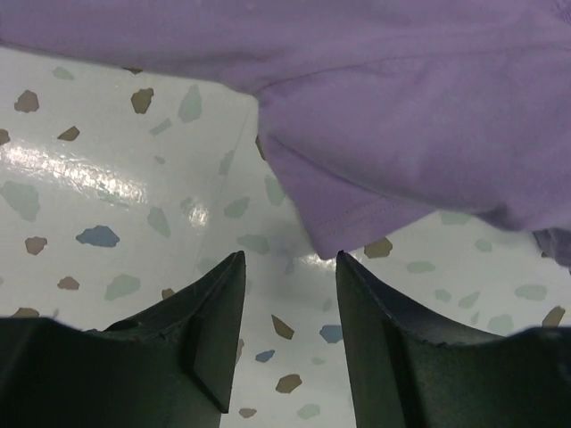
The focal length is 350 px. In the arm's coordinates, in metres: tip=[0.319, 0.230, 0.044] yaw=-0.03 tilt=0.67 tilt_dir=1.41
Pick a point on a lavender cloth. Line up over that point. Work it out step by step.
Lavender cloth: at (405, 109)
Going straight down, the gripper lands at: (283, 240)
Gap right in the image: about 0.045 m
Gap up in the image: about 0.062 m
Image right, in the arm's axes = (cos(yaw), sin(yaw)) = (cos(-0.03), sin(-0.03)) = (1.000, -0.030)
Image up, in the arm's axes = (-sin(yaw), cos(yaw)) = (0.030, 1.000)
Move = gap right * image right + gap up * image up = 0.045 * (1.000, -0.030) + 0.062 * (0.030, 1.000) = (0.047, 0.061) m
New position = tip + move = (0.319, 0.230) + (0.047, 0.061) = (0.366, 0.291) m
Length of the move = sqrt(0.047^2 + 0.061^2) = 0.077 m
Lined up before moving (within 0.02 m)? 0.077 >= 0.02, so no
